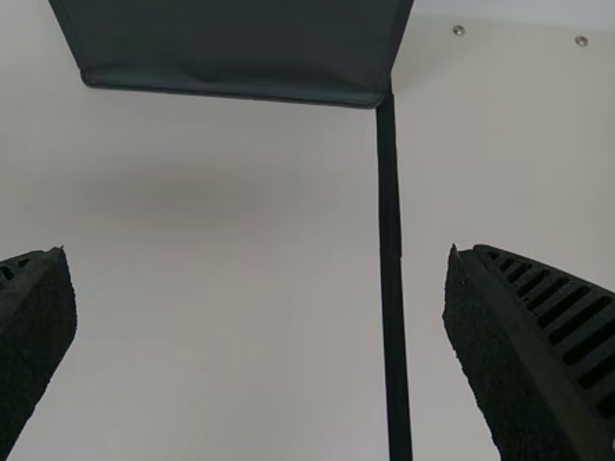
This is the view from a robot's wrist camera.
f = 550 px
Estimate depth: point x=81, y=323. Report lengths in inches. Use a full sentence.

Measured from the camera, point x=81, y=323 is 16.8 in away.

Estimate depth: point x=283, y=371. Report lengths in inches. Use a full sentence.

Measured from the camera, point x=283, y=371 is 16.7 in away.

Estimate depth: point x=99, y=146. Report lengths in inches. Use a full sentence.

Measured from the camera, point x=99, y=146 is 19.6 in away.

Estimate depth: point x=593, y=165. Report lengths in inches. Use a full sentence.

Measured from the camera, point x=593, y=165 is 21.0 in away.

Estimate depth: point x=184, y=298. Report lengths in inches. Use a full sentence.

Measured from the camera, point x=184, y=298 is 17.5 in away.

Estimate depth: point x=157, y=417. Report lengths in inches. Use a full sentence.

Measured from the camera, point x=157, y=417 is 15.9 in away.

